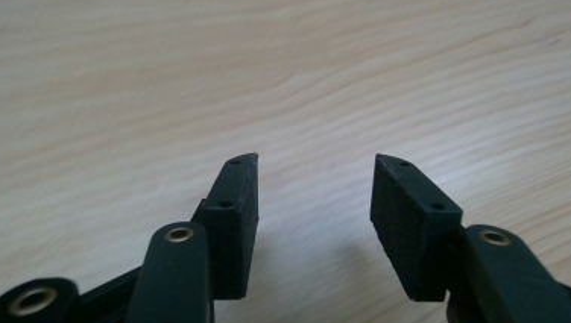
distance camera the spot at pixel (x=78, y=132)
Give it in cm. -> 14 centimetres
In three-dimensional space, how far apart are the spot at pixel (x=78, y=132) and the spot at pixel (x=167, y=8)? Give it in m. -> 0.10 metres
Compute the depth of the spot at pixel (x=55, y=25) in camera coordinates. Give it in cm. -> 19 centimetres
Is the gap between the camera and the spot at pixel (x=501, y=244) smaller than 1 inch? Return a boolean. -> false
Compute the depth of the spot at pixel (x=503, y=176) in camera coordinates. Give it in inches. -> 5 inches
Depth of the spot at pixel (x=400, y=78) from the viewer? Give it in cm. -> 17 centimetres
